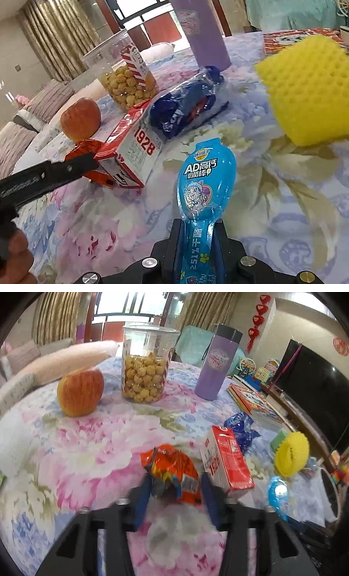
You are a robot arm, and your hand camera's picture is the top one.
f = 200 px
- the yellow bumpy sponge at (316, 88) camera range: 106mm
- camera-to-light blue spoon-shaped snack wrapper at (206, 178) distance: 99mm
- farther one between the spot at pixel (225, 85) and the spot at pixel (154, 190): the spot at pixel (225, 85)
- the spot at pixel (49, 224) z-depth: 228mm
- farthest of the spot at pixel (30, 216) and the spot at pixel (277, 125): the spot at pixel (30, 216)
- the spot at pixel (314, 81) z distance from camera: 107mm
